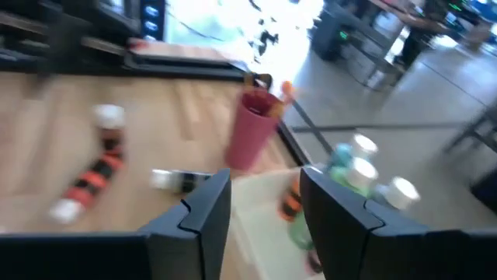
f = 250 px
Suppose a robot must pull the white cap at (x=66, y=210), not push it, so it lines up with the image centre. Which side of the white cap at (x=66, y=210) should the gripper hold, right or left?
Answer:
right
If the white cap at (x=66, y=210) swapped spots with whatever lies at the centre of the frame, would the white cap at (x=66, y=210) head left or right?
Answer:
right
